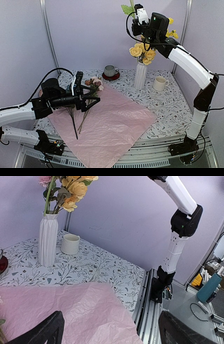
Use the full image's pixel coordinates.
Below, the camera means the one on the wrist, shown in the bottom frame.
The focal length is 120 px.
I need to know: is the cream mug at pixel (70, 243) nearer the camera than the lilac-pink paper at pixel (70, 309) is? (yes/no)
No
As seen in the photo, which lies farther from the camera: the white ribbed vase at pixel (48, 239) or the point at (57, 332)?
The white ribbed vase at pixel (48, 239)
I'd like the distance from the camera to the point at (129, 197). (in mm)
670 mm
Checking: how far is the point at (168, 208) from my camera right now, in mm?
611 mm
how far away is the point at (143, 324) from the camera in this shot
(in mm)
396 mm
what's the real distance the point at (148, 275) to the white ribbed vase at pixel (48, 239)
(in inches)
23.2 in
